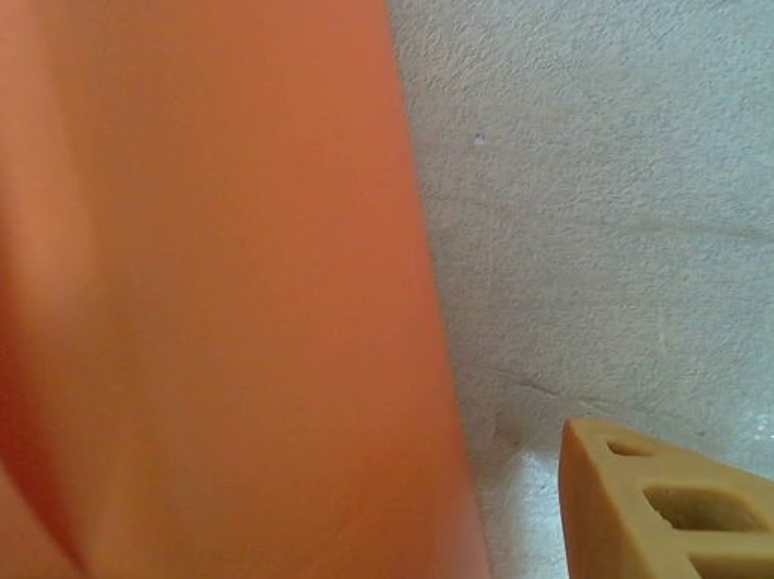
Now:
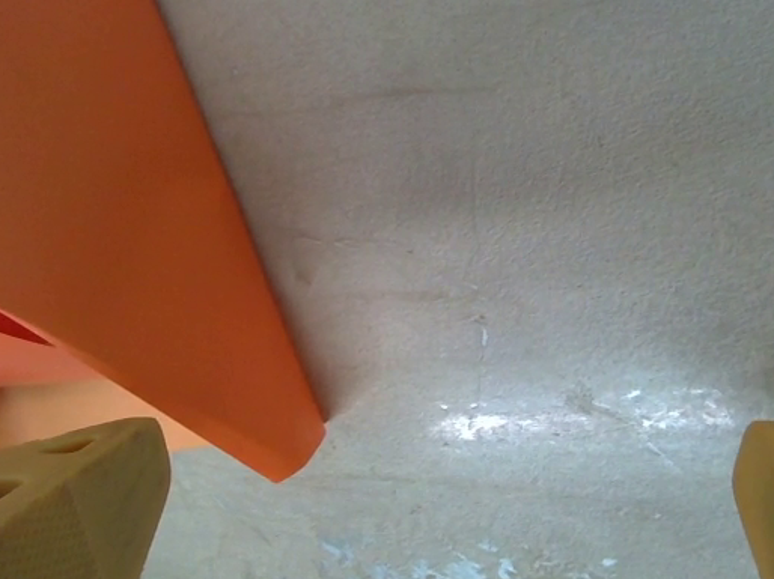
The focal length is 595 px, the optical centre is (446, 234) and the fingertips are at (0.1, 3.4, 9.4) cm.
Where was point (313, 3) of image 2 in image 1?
[651, 85]
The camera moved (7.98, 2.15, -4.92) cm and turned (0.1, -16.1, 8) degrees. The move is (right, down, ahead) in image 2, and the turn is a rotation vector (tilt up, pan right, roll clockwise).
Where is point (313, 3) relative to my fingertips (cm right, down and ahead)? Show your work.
Same point in image 1: (651, 85)
Lens distortion: small
Without the rotation = (651, 85) rotated by (-0.1, 16.1, -8) degrees = (835, 20)
Disparity in x = 835 - 313 = 522 px
Pixels from centre = 835 - 446 = 389 px
Depth = (focal length * move right - pixels from centre * move ahead) / disparity = (595 * 7.98 - 389 * (-4.92)) / 522 = (4748.1 - (-1913.88)) / 522 = 6661.98 / 522 = 12.8 cm
Right of the camera = (x - centre x) * depth / focal length = (313 - 446) * 12.8 / 595 = -2.9 cm
Down from the camera = (y - centre y) * depth / focal length = (3 - 234) * 12.8 / 595 = -5.0 cm
Offset = (right, down, depth) - fingertips = (-2.9, -5.0, 12.8) - (0.1, 3.4, 9.4) = (-3.0, -8.4, 3.4) cm
Between the fingers? no
